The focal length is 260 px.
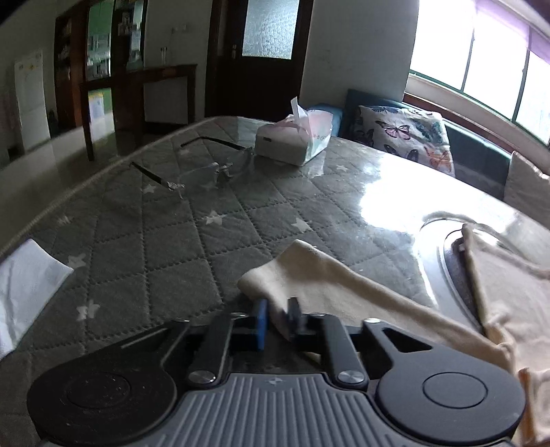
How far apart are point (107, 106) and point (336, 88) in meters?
3.332

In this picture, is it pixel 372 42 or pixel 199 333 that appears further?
pixel 372 42

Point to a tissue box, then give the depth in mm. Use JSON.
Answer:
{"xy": [292, 141], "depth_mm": 346}

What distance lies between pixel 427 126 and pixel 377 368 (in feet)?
5.563

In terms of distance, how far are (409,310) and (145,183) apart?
322 millimetres

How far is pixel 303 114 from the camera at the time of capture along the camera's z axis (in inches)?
13.57

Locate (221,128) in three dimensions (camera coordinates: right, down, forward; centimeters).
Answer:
(-11.4, -23.3, 48.2)

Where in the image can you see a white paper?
(27, 281)

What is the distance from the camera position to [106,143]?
2156 mm

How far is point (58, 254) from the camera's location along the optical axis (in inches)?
7.19

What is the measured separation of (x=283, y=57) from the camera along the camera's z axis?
1798 mm

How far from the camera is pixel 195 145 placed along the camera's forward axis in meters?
0.397

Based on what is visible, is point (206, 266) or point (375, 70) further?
point (375, 70)

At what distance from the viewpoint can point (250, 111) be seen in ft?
6.775

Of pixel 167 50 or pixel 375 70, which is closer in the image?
pixel 375 70

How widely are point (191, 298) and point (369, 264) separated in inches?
6.19

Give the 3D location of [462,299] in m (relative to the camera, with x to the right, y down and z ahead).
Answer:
(0.190, 0.059, 0.207)

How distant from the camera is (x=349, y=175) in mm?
370

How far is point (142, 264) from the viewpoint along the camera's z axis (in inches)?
7.58
